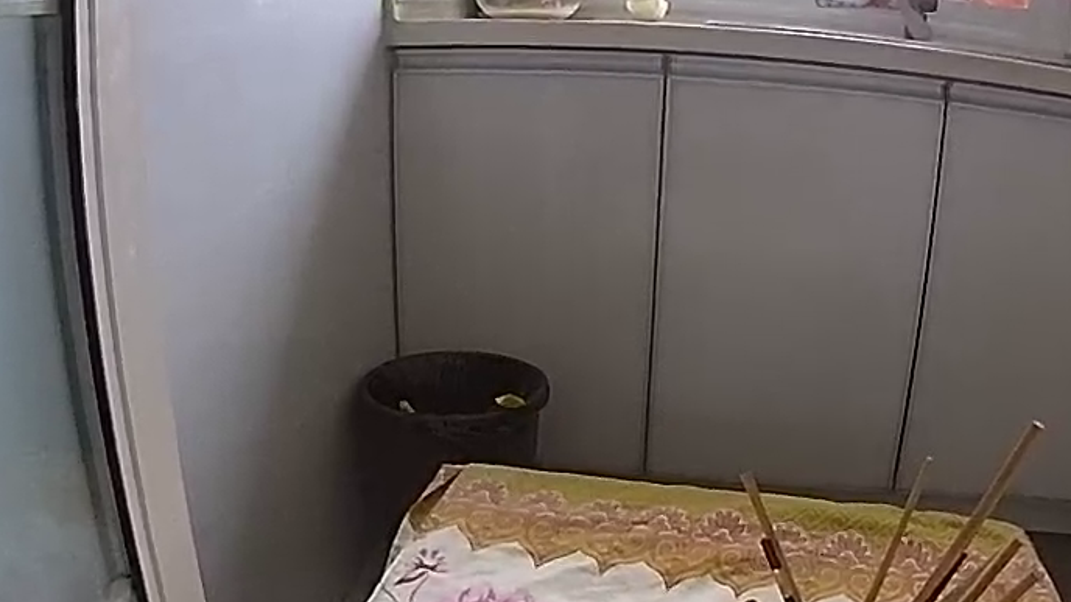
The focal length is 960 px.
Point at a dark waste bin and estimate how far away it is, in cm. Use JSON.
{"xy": [431, 430], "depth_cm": 118.9}
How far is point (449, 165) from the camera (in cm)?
137.6
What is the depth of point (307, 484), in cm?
115.9
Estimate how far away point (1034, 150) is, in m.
1.268
